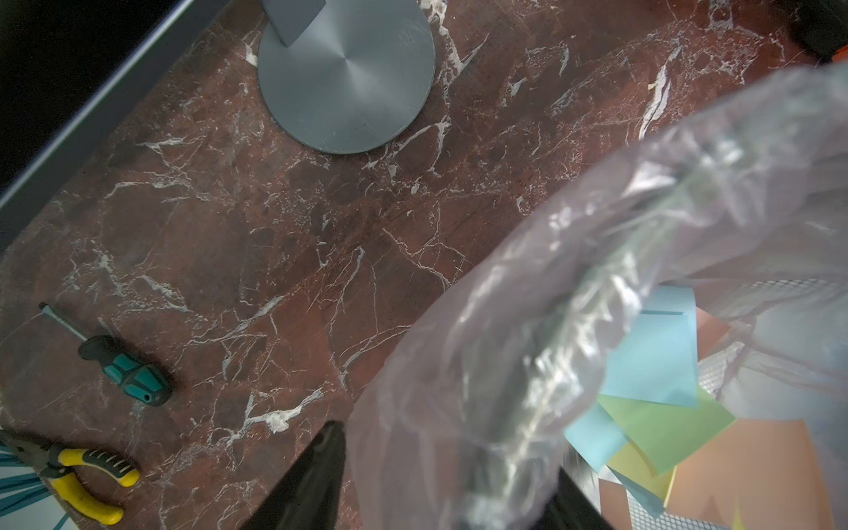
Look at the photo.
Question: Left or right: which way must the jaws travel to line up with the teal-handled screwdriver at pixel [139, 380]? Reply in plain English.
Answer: Left, no doubt.

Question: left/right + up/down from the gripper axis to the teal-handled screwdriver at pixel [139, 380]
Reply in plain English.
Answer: The gripper should go 285 mm to the left and 145 mm down.

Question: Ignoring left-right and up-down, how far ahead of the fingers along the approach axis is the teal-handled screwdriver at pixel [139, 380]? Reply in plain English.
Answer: About 154 mm.

